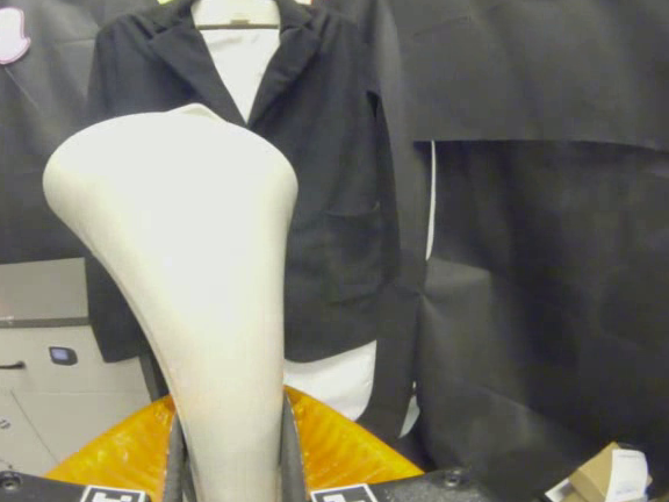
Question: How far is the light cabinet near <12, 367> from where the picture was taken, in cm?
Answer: approximately 37.5 cm

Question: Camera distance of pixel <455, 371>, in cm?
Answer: approximately 104.5 cm

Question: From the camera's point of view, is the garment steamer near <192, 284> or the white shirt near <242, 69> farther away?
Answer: the white shirt

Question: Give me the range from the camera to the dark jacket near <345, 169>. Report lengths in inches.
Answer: approximately 19.7 in

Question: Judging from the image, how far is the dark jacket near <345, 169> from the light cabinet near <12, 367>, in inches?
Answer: approximately 23.6 in

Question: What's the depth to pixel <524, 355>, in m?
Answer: approximately 0.839 m

